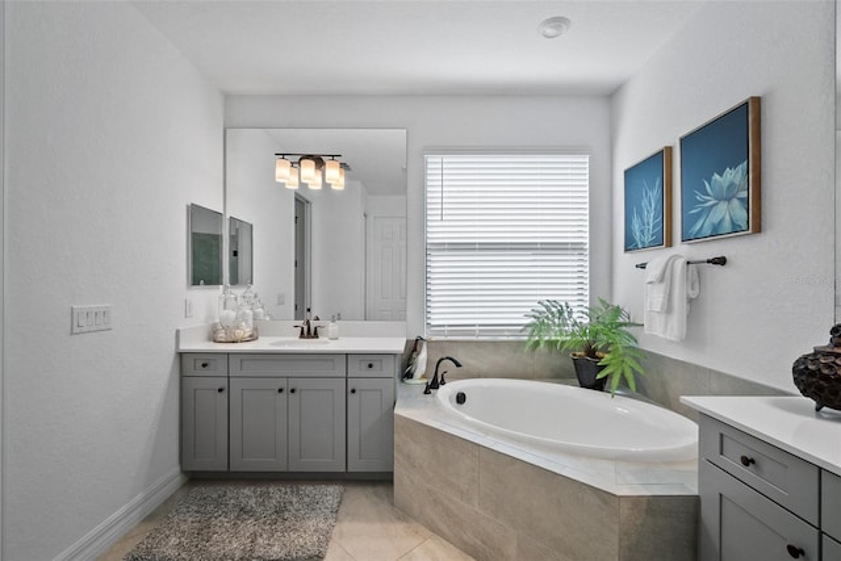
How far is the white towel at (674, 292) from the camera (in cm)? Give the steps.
Opposite edges: (672, 253), (670, 341)
Actual size: about 41.3 cm
Apparent size = sqrt((672 - 670)^2 + (341 - 253)^2) = 88 px
Focal length: about 440 px
Depth = focal length * actual size / apparent size = 440 * 41.3 / 88 = 206.5 cm
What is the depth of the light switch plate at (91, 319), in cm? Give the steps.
Opposite edges: (70, 319), (112, 319)
Actual size: about 17.3 cm
Apparent size = 112 - 70 = 42 px
Depth = focal length * actual size / apparent size = 440 * 17.3 / 42 = 181.2 cm
